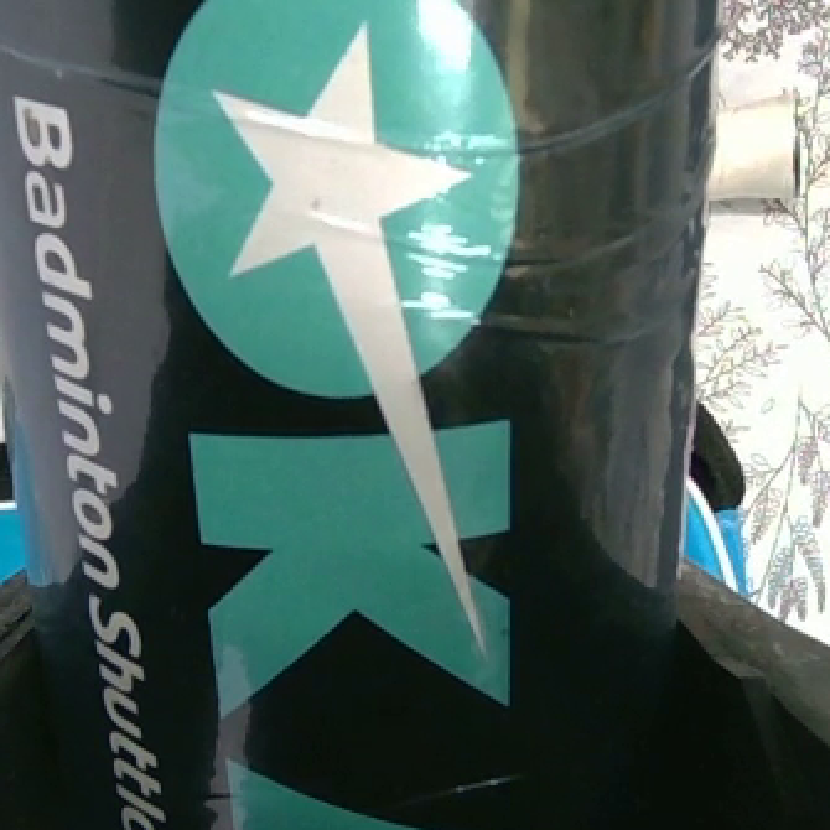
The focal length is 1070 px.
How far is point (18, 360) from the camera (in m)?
0.083
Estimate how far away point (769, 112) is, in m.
0.318
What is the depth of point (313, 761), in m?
0.085
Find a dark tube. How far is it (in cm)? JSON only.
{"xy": [328, 43], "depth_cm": 6.5}
